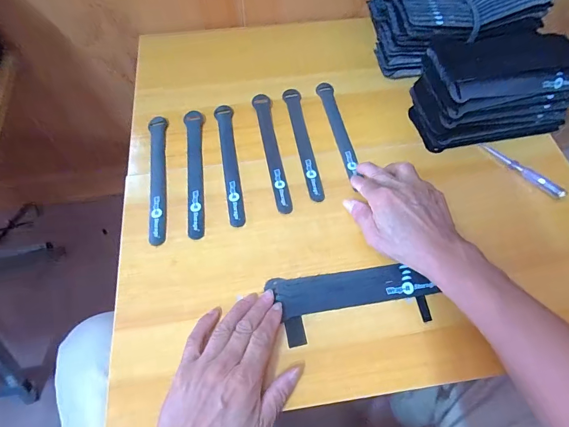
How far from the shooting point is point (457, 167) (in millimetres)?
520

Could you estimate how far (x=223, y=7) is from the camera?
1.973 feet

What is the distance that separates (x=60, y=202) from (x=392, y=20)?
1049mm

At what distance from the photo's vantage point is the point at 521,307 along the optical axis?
0.308 m

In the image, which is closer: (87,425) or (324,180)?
(87,425)

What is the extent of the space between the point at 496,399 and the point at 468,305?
0.596ft

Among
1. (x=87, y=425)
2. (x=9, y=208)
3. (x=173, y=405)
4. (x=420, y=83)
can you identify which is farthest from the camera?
(x=9, y=208)

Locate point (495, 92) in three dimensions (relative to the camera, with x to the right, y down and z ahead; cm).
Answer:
(25.5, -14.7, 42.4)

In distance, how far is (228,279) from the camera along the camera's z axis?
39.9 cm

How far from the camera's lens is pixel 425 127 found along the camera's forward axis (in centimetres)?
48.5

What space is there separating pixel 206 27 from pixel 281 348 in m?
0.545

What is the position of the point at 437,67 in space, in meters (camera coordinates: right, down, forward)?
(0.186, -0.177, 0.424)

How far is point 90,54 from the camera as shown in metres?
0.639

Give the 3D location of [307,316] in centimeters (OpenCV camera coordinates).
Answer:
(2.4, 11.0, 37.5)

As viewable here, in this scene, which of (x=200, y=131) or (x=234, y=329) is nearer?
(x=234, y=329)

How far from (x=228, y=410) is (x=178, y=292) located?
14.0cm

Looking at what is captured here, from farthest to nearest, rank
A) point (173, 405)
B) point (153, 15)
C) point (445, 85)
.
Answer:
point (153, 15) > point (445, 85) > point (173, 405)

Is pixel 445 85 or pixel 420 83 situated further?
pixel 420 83

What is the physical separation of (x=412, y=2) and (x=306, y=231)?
346mm

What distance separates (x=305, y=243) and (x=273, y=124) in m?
0.191

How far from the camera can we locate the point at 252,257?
1.349 feet

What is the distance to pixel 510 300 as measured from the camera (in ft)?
1.022

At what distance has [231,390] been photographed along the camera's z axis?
0.304 meters
